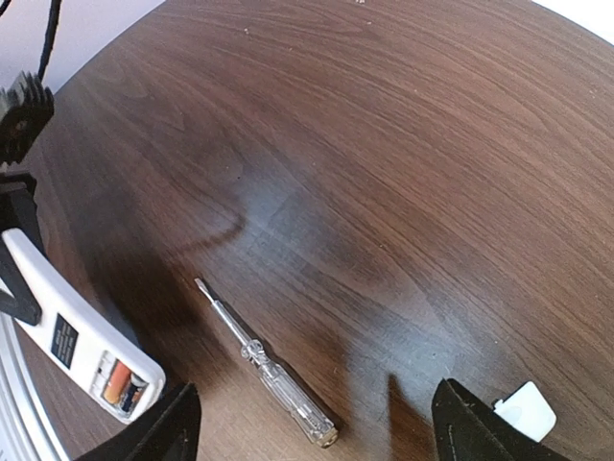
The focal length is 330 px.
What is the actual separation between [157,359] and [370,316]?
14.3 cm

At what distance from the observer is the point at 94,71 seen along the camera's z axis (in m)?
0.383

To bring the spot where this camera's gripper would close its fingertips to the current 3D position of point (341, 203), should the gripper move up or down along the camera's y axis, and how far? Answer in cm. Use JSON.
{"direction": "up", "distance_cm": 7.1}

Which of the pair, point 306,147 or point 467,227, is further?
point 306,147

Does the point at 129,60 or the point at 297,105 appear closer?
the point at 297,105

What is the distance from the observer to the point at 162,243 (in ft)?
0.743

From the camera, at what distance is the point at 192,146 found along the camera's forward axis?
262mm

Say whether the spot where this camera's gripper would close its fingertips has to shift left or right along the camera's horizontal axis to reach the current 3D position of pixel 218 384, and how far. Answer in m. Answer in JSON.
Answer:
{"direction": "left", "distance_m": 0.059}

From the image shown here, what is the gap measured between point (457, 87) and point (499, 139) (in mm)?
62

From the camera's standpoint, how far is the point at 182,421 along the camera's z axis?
0.078 metres

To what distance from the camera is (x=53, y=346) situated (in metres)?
0.137

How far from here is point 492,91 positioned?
0.234 meters

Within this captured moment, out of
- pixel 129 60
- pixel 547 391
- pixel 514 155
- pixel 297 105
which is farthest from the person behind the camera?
pixel 129 60

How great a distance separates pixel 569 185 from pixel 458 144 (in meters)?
0.094

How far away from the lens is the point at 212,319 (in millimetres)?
196

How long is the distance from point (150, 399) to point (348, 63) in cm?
29.8

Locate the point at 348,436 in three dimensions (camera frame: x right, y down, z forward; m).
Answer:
(0.021, 0.115, 0.154)

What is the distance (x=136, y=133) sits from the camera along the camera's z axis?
287mm

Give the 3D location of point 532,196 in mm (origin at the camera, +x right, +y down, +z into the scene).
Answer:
(155, -22, 191)

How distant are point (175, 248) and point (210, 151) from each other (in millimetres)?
86

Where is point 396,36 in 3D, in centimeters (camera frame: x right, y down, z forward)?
(8.5, -19.2, 28.0)

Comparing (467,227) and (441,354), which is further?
(467,227)

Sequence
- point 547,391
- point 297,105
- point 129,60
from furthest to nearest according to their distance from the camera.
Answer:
1. point 129,60
2. point 297,105
3. point 547,391

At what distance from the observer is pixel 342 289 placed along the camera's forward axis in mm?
190

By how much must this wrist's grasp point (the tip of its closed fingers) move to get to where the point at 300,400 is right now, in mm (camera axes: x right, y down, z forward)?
(-7, 38, 67)

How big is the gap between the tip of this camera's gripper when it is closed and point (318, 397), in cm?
8.5

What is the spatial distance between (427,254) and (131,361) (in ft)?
0.577
